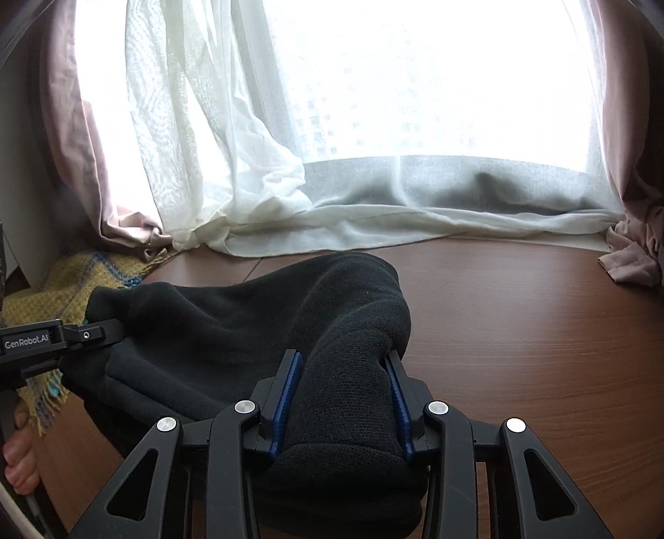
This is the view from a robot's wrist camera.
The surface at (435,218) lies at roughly 41.0 centimetres from the camera.
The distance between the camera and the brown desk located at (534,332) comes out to 22.8 centimetres.
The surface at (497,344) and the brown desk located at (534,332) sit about 5.2 centimetres from each other.
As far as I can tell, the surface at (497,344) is 23.2 centimetres from the camera.
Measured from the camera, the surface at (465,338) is 24.9 centimetres away.
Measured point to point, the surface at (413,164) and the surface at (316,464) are 46.3 centimetres apart.
